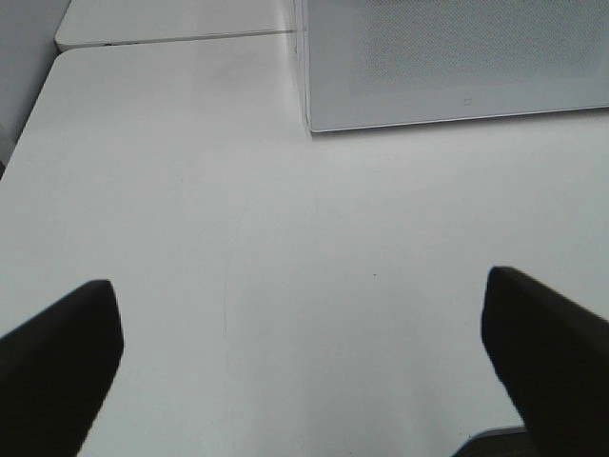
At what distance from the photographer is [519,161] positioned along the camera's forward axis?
518mm

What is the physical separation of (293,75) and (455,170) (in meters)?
0.263

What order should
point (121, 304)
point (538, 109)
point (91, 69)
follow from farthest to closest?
point (91, 69), point (538, 109), point (121, 304)

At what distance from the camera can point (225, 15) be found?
0.757 meters

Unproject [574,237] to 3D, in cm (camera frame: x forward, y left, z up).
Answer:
(44.9, -25.7, -2.8)

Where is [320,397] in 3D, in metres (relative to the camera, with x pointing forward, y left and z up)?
(0.363, -0.013, -0.146)

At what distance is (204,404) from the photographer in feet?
1.192

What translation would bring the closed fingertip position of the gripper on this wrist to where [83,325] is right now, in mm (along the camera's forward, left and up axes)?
(-19, 47, 6)

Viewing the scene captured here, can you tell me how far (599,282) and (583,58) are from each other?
237 mm

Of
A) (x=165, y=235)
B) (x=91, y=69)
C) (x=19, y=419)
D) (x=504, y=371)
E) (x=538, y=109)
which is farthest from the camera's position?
(x=91, y=69)

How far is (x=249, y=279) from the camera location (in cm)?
43.5

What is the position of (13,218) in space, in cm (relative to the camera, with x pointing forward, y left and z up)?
(49.7, 30.3, -1.1)

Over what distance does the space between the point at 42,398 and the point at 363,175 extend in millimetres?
448

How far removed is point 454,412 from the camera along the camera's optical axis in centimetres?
35.2

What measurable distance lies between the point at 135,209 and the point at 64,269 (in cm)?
8.9

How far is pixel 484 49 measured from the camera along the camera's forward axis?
1.564 feet

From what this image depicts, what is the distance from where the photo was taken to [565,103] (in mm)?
539

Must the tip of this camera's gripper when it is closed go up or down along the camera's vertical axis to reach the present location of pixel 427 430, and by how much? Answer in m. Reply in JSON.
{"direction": "down", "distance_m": 0.131}

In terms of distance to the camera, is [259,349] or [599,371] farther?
[259,349]

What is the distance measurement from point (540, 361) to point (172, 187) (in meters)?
0.463

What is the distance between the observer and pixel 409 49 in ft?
1.539

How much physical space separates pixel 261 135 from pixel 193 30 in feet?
0.902

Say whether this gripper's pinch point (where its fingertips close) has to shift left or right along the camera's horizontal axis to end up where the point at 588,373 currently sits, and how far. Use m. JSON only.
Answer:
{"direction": "right", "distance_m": 0.051}

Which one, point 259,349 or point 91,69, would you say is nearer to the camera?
point 259,349

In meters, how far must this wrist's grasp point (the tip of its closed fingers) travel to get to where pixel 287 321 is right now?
0.292

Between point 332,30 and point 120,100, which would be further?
point 120,100

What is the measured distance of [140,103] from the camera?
61.8 cm
